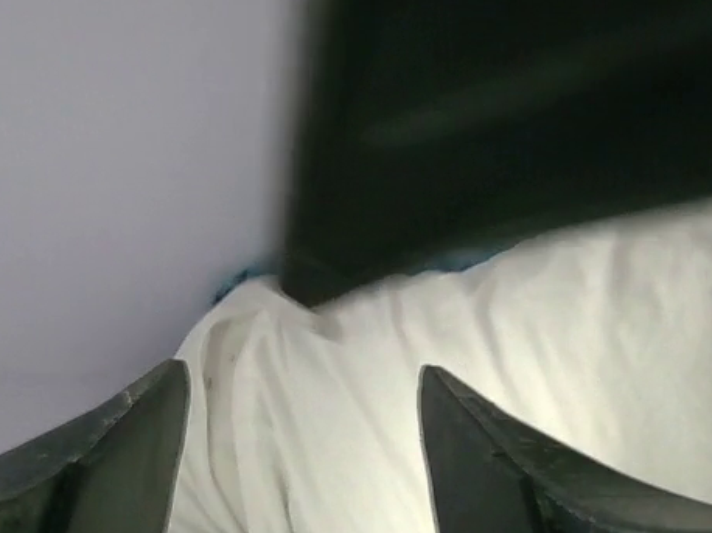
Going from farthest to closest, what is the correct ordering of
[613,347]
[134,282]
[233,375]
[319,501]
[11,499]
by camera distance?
[134,282], [233,375], [319,501], [613,347], [11,499]

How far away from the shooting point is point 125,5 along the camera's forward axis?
56.1 cm

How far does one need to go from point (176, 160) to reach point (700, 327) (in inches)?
20.49

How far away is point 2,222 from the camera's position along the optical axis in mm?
591

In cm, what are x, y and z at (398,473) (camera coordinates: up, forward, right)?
(-15.0, 43.8, 3.1)

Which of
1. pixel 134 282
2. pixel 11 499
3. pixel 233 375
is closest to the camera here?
pixel 11 499

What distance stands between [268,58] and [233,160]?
4.74 inches

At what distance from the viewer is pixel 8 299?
63.3 cm

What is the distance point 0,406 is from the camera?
599mm

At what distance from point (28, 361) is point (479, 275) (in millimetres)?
534

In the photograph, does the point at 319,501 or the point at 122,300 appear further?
the point at 122,300

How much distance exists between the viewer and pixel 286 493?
0.519 metres

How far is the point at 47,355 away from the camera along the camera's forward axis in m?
0.693

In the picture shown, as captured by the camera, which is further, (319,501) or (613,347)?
(319,501)

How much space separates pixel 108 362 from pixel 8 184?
26.8 cm

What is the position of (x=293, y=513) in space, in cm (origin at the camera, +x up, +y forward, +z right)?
(-21.3, 51.3, -5.4)

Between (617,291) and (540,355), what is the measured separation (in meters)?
0.063

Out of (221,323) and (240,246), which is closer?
(221,323)

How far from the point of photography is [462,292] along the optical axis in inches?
18.47

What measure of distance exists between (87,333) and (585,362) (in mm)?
568

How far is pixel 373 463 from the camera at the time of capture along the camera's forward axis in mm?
455

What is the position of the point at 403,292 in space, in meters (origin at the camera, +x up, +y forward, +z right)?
(-0.022, 0.511, 0.039)

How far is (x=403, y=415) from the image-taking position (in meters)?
0.450
